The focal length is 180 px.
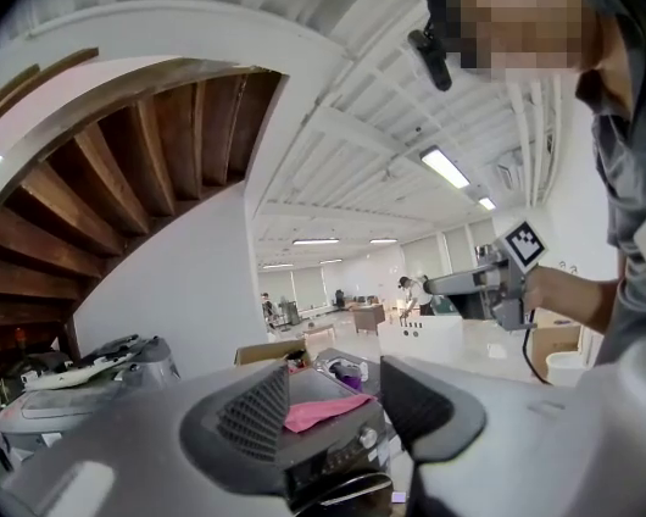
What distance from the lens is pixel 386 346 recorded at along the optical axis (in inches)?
129.87

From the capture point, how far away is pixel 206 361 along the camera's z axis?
4.393ft

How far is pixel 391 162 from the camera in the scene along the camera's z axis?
1.736 meters

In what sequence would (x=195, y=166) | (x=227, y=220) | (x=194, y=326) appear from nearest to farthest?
1. (x=195, y=166)
2. (x=194, y=326)
3. (x=227, y=220)

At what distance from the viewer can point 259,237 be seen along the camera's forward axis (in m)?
3.977

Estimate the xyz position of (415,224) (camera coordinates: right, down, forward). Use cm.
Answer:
(235.2, -88.5, 438.6)

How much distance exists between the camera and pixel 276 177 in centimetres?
166.1

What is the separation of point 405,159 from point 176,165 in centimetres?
197.4

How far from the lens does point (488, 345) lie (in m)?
2.238

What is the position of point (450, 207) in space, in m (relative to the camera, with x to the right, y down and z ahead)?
(2.905, -1.203, 3.646)

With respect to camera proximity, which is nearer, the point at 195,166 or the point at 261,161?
the point at 195,166

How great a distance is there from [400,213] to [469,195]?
1.490 m

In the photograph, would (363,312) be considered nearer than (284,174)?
No

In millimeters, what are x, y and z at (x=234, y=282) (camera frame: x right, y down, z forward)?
(-843, 219, 1648)

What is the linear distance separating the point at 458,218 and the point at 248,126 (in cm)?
523.6

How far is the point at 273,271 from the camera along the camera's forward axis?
5.142 m

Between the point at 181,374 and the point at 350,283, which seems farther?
the point at 350,283

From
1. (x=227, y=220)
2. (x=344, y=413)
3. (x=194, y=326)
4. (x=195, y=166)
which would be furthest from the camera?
(x=227, y=220)

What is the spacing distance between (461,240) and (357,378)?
16.625 feet

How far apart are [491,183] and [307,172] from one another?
126.83 inches

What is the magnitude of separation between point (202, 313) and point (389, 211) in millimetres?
3622

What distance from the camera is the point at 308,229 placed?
4.044 m

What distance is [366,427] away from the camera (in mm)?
433
